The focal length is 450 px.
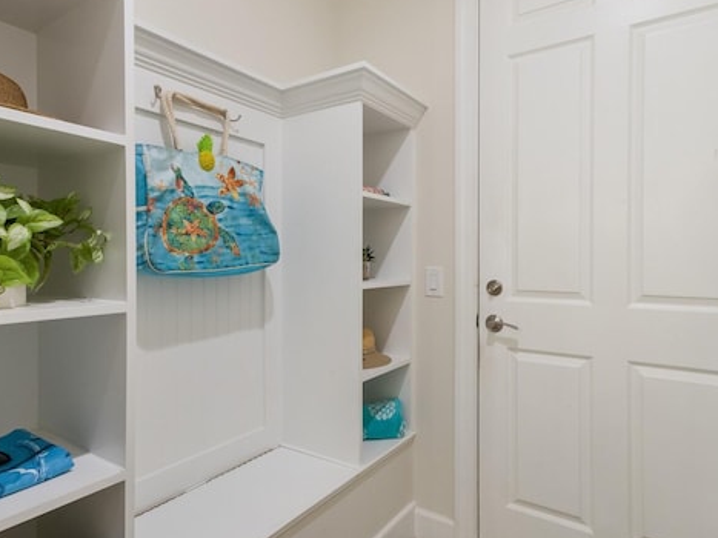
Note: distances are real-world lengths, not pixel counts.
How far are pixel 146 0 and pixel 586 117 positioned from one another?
143 cm

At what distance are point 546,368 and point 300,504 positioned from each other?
95cm

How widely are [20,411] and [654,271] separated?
1.80m

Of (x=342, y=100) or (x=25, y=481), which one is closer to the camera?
(x=25, y=481)

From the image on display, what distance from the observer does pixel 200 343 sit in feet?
4.82

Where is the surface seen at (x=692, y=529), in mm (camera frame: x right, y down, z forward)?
(1023, 797, 1396)

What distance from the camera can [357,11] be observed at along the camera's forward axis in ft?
6.64

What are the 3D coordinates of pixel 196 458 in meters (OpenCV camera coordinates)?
(-0.52, 0.60, 1.45)

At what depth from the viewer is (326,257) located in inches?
64.2

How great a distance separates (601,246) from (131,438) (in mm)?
1455

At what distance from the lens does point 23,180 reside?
106 cm

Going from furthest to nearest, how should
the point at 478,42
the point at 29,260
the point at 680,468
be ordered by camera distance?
the point at 478,42 > the point at 680,468 > the point at 29,260

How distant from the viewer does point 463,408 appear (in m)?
1.76

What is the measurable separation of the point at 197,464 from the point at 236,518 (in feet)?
0.82

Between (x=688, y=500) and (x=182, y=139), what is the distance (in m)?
1.91

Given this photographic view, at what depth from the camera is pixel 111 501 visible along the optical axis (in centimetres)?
93

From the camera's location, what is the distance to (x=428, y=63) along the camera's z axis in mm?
1818

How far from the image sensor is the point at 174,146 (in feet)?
4.26

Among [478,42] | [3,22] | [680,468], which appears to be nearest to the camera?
[3,22]

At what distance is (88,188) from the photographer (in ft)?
3.23

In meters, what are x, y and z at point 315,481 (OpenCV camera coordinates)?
(-0.14, 0.69, 1.50)

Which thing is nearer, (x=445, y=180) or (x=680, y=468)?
(x=680, y=468)
